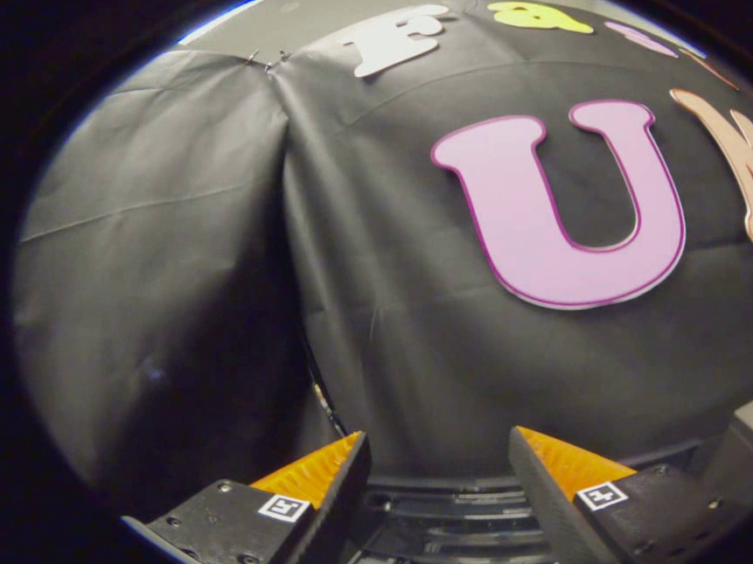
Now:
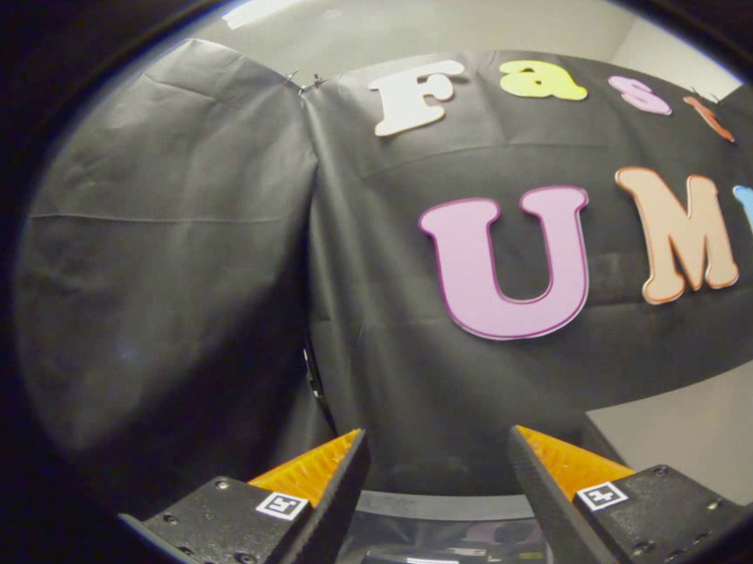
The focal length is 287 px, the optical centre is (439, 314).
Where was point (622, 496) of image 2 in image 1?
on the gripper
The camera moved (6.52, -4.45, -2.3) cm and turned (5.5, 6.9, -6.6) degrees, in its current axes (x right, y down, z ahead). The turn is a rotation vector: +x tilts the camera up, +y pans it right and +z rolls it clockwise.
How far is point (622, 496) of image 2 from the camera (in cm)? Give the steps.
Match in image 1: it moves with the camera, so can't triangulate
Estimated depth ≈ 5.9 cm
